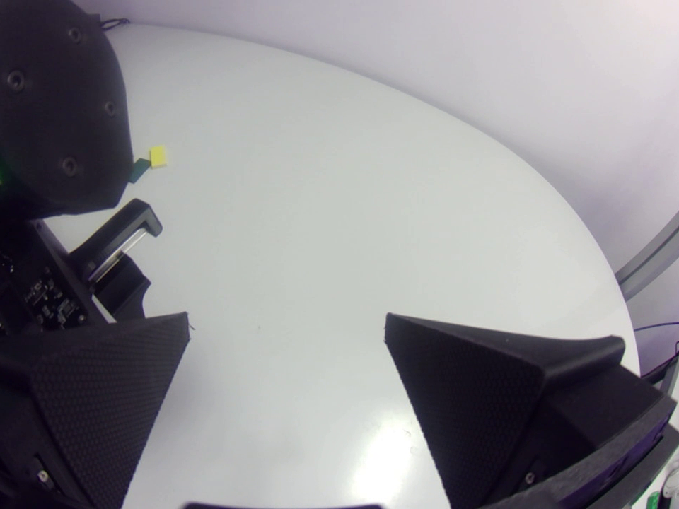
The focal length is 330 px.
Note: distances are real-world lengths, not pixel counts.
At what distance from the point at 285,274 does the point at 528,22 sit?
0.67 m

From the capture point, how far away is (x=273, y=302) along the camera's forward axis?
0.30 meters

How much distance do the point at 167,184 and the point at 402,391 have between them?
0.35 metres

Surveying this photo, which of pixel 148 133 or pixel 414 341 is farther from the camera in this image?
pixel 148 133

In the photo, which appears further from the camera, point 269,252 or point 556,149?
point 556,149

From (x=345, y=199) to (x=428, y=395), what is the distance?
34.1 cm

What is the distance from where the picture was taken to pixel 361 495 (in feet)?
0.73

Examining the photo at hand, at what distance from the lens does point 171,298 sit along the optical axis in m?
0.28

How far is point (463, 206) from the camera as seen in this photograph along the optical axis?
1.521 ft

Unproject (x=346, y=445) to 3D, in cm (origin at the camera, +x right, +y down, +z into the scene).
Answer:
(1.1, 16.5, 24.6)

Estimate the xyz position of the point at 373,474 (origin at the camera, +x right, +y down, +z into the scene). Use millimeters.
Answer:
(37, 192, 235)

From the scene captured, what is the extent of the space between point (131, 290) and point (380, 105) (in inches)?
22.37

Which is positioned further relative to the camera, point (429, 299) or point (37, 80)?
point (429, 299)

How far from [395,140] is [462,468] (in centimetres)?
51.9

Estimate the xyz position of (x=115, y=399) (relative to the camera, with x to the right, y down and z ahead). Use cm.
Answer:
(-5.1, 3.6, 5.7)

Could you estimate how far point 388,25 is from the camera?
22.09 inches

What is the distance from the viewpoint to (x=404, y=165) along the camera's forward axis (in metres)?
0.48

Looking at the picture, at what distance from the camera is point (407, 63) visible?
2.010ft

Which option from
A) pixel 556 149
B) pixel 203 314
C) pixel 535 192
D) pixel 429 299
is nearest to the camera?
pixel 203 314

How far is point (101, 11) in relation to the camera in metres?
0.67

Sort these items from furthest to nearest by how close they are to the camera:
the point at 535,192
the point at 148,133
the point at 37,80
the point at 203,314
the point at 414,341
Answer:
the point at 535,192
the point at 148,133
the point at 203,314
the point at 414,341
the point at 37,80

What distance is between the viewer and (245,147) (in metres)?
0.42

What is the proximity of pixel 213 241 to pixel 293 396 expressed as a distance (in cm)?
18.1
